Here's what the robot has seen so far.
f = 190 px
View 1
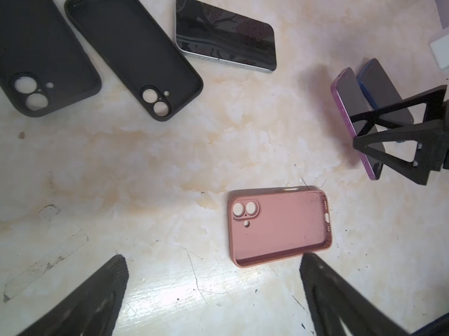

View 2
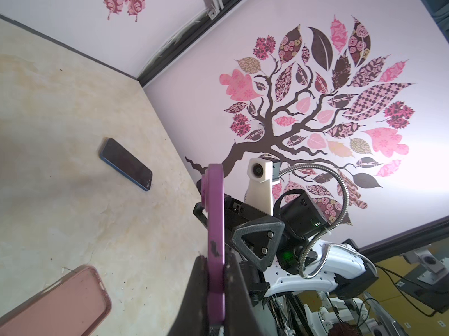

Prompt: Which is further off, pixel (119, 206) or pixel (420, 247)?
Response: pixel (420, 247)

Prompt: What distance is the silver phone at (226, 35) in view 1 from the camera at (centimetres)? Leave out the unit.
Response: 24.3

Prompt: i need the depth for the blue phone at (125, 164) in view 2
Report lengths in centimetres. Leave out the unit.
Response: 45.2

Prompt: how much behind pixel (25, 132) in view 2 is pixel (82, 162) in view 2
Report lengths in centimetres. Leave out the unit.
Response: 6.9

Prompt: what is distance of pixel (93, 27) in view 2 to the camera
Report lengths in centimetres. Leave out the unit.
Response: 51.0

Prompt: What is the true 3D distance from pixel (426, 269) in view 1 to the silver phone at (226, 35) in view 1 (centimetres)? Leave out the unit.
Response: 48.7

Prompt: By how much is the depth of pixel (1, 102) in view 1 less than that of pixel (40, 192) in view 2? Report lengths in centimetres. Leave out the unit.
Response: 11.7

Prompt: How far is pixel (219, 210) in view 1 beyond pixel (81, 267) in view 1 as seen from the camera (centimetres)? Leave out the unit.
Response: 5.6

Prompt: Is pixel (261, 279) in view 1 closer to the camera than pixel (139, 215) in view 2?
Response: yes

